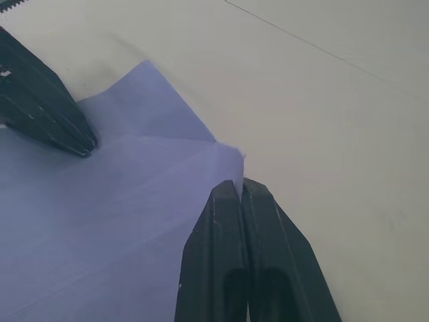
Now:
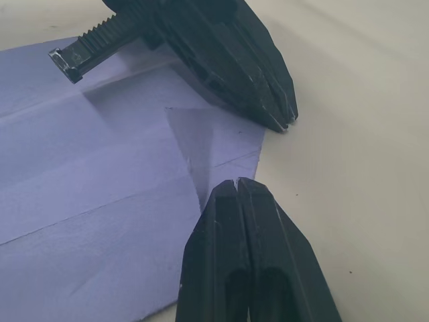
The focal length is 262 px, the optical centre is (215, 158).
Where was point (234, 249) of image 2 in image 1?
on the gripper
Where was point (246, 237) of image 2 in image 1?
on the gripper
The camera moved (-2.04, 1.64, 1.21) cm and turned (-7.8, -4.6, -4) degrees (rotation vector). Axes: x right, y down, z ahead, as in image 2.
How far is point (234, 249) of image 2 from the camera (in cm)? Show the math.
Match in image 1: it moves with the camera, so can't triangulate
Depth: about 6.1 cm
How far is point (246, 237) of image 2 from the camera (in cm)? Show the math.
Match in image 1: it moves with the camera, so can't triangulate
Depth: about 6.4 cm
